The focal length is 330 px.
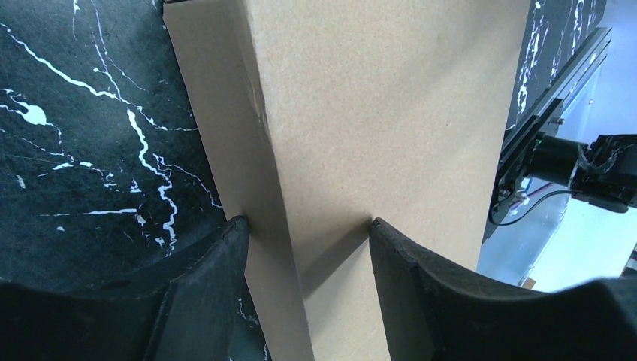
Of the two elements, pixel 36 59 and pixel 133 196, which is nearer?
pixel 36 59

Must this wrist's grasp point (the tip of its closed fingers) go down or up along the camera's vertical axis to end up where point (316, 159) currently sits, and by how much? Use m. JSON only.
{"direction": "up", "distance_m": 0.027}

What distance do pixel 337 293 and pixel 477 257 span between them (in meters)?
0.159

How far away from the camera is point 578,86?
1.754 ft

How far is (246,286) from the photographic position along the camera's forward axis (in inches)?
7.75

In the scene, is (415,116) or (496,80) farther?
(496,80)

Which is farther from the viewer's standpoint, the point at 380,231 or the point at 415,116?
the point at 415,116

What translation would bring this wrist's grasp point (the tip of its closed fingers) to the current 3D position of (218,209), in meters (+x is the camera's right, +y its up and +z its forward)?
(-0.045, 0.005, 0.017)

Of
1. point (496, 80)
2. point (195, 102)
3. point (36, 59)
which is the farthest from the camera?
point (496, 80)

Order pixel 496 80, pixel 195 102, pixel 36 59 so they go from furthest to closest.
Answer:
pixel 496 80 > pixel 195 102 > pixel 36 59

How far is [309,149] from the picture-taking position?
0.377 feet

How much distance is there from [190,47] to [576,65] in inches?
24.25

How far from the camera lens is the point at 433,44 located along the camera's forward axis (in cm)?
13.9

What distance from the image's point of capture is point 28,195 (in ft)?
0.370

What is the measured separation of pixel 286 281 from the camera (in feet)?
0.464

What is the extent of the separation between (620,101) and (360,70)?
74.9 centimetres

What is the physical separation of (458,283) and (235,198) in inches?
3.93

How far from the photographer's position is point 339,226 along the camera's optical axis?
5.35 inches

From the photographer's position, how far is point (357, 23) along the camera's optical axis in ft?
0.364

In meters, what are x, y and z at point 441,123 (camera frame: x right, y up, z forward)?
(0.065, 0.030, 0.163)

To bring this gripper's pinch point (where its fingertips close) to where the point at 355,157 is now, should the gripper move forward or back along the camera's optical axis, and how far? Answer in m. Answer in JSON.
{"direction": "back", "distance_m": 0.019}

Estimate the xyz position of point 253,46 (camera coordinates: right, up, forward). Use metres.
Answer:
(-0.017, 0.039, 0.092)

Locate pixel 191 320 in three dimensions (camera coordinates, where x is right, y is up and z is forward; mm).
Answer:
(-30, -34, 80)

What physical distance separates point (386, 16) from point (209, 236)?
101 mm

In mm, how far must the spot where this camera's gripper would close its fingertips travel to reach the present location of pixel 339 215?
21

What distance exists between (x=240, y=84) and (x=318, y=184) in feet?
0.148

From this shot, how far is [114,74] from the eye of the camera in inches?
4.63
